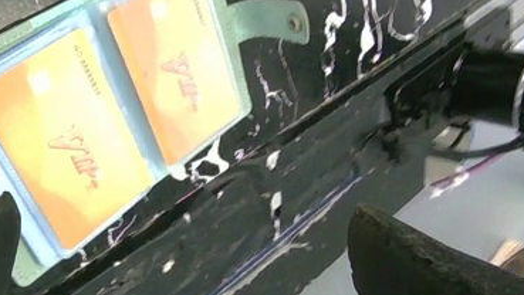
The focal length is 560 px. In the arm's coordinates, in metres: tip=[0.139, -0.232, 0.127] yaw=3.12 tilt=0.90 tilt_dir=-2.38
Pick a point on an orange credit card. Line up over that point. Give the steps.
Orange credit card: pixel (50, 109)
Spot straight below the gripper: (13, 130)
Gap right in the picture ≈ 0.017 m
Gap up in the picture ≈ 0.006 m
Picture right, in the arm's axes = (cos(yaw), sin(yaw)) = (cos(3.12), sin(3.12)) = (-1.000, 0.022)
Picture up, in the arm's axes = (-sin(yaw), cos(yaw)) = (-0.022, -1.000)
Move = gap right * picture right + gap up * picture up = 0.017 * (-1.000, 0.022) + 0.006 * (-0.022, -1.000) = (-0.017, -0.006) m
Target = tip + move = (0.139, -0.232) + (-0.017, -0.006) = (0.122, -0.238) m
Distance to move = sqrt((-0.017)^2 + (-0.006)^2) = 0.018 m
Lined up before moving (within 0.02 m)? 0.018 < 0.02, so yes
